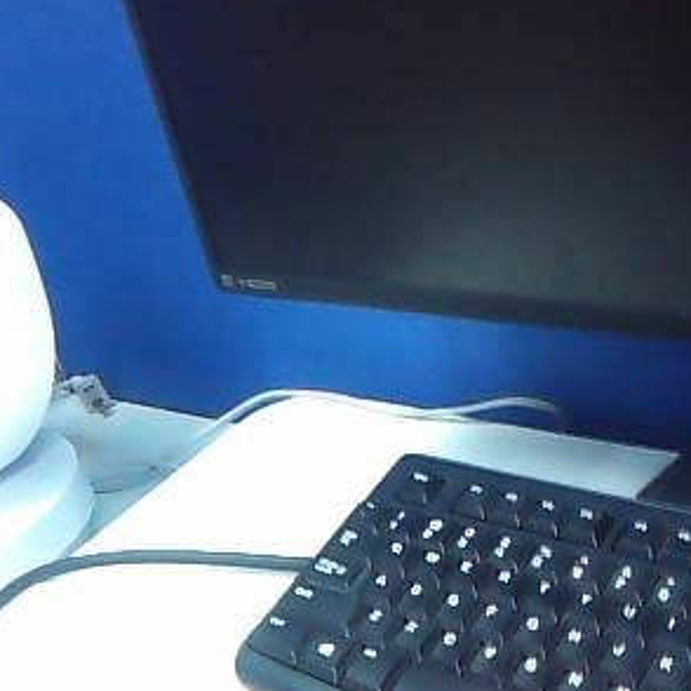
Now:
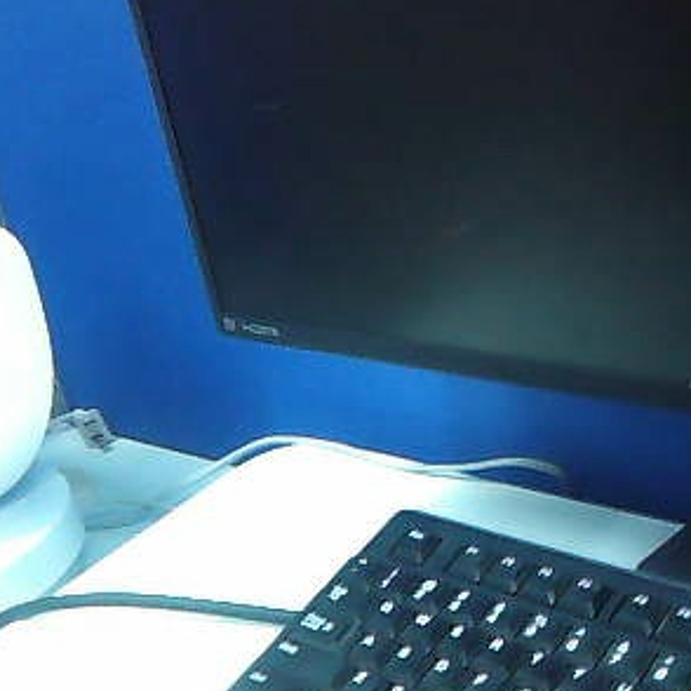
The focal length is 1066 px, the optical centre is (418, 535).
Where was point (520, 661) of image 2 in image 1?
[529, 591]
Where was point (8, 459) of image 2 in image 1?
[15, 428]
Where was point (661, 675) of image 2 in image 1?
[664, 596]
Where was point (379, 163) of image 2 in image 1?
[366, 112]
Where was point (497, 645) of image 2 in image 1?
[505, 577]
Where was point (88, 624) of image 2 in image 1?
[105, 582]
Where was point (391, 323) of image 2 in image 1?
[385, 270]
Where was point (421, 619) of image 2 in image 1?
[431, 557]
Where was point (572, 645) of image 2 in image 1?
[577, 573]
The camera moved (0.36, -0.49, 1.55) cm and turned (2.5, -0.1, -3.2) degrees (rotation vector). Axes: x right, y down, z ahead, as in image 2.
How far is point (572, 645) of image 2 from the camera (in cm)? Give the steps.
Match in image 1: (577, 573)
Lens distortion: small
Without the rotation = (577, 573) rotated by (-2.5, 0.1, 3.2) degrees = (576, 629)
Disparity in y = 629 - 645 = -16 px
Pixels from centre = 629 - 535 = 94 px
Depth = (focal length · move down - pixels from centre · move ahead) / disparity = (1066 · (-0.49) - 94 · 1.55) / (-16) = (-522.34 - 145.7) / (-16) = -668.04 / (-16) = 41.8 cm
